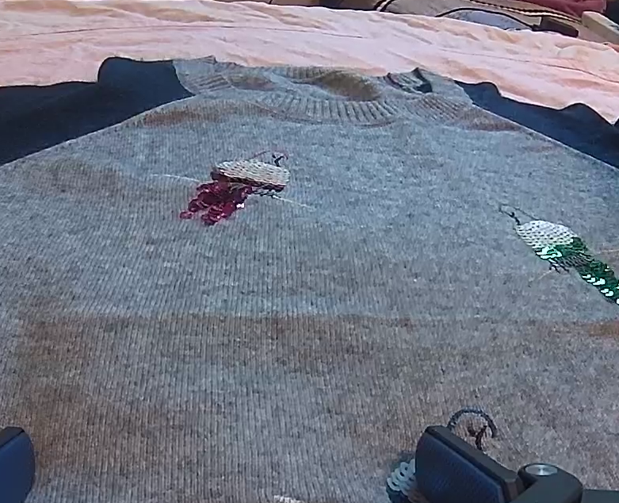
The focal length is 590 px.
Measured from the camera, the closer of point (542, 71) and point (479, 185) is point (479, 185).
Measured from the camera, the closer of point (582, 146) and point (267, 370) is point (267, 370).
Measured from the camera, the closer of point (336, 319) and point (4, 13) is point (336, 319).
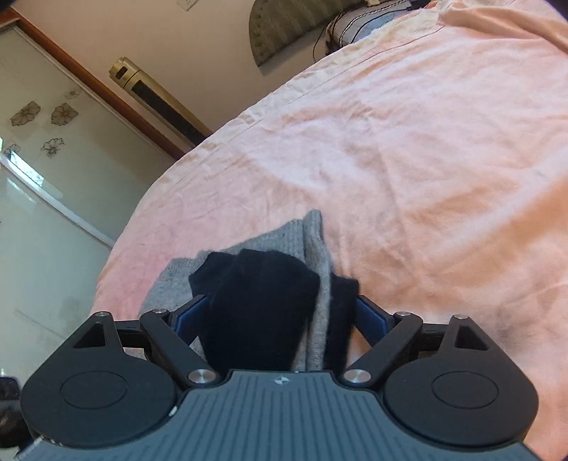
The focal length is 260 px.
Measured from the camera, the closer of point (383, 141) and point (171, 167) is point (383, 141).
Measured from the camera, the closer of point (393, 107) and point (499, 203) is point (499, 203).
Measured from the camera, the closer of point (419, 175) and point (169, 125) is point (419, 175).
